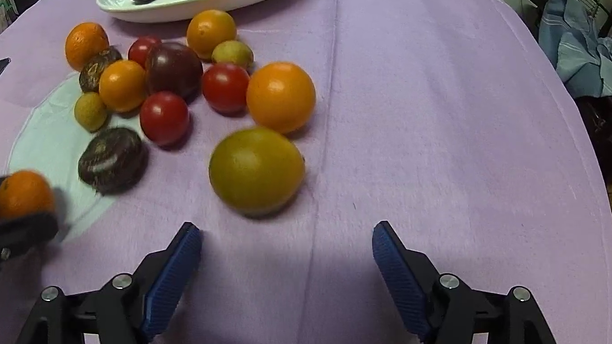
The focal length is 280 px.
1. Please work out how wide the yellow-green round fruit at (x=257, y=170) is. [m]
0.038 metres.
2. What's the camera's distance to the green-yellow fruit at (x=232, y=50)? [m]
0.166 metres.
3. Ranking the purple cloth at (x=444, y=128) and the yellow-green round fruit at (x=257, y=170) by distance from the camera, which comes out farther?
The purple cloth.
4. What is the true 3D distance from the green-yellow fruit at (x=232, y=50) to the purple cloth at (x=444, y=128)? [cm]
14.2 centimetres.
